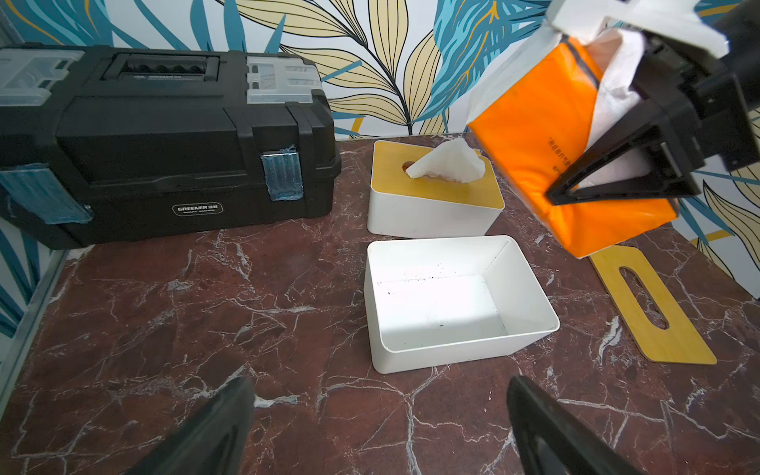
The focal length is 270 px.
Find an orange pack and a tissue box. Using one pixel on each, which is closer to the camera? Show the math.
Orange pack: at (531, 129), depth ≈ 18.6 cm
Tissue box: at (426, 206), depth ≈ 41.0 cm
Compare the depths: 18.6 < 41.0
Closer to the camera: orange pack
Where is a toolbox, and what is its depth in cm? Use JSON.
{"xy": [151, 142], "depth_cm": 29.5}
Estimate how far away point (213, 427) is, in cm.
7.3
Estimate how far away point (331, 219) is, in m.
0.473
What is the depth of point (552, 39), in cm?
16.7
